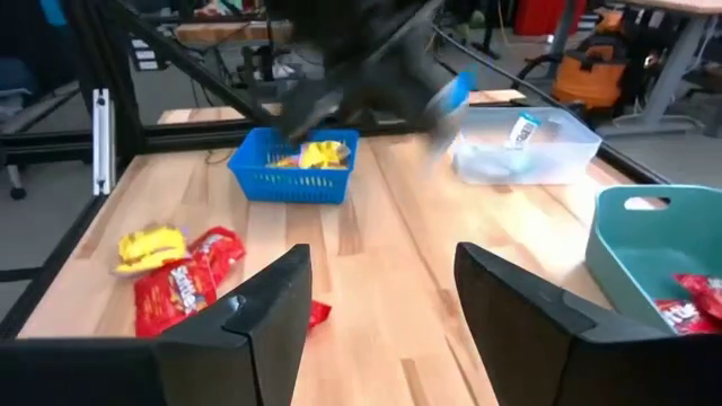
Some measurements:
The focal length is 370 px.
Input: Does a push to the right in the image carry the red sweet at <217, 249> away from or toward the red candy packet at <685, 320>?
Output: Toward.
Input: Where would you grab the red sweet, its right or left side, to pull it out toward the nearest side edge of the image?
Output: Left.
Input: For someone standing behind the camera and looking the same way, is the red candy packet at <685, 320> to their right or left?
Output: Right.
